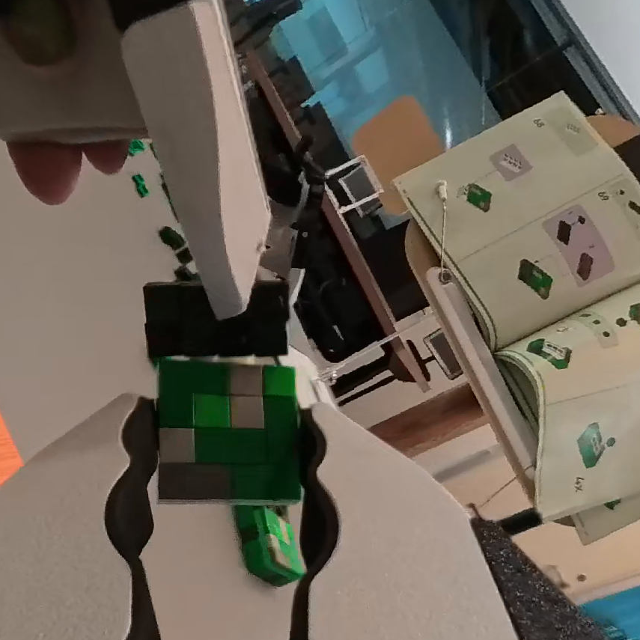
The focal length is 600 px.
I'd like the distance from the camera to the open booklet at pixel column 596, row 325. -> 56.6 centimeters
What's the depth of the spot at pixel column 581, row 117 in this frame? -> 65.2 centimeters
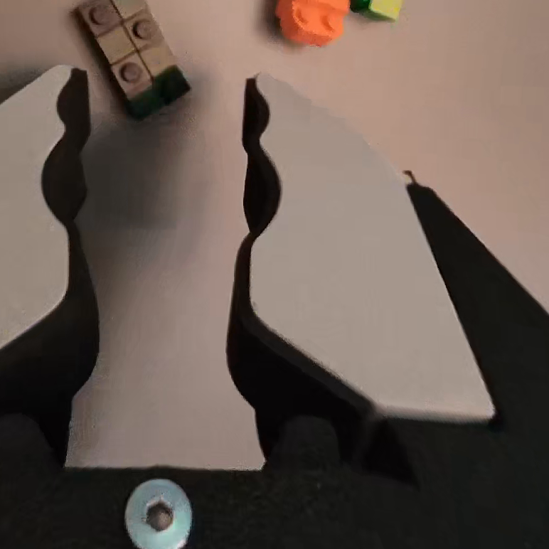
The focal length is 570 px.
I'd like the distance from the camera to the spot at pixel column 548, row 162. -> 21.7 centimeters
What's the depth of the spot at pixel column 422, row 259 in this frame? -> 8.7 centimeters
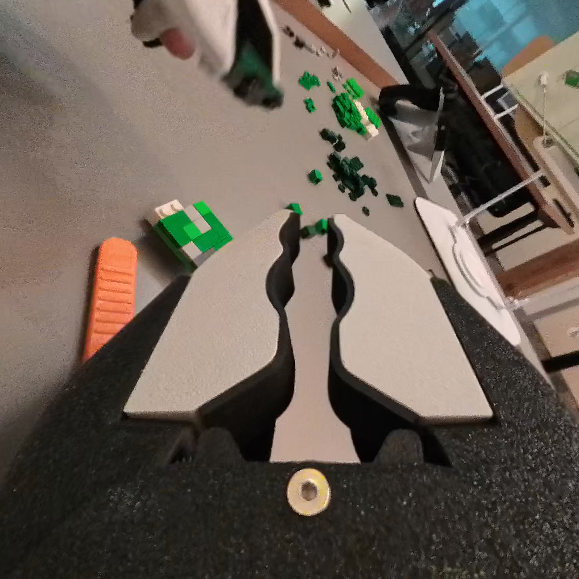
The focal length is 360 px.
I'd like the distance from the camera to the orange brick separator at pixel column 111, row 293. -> 15.4 centimeters
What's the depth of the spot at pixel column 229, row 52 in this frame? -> 10.0 centimeters
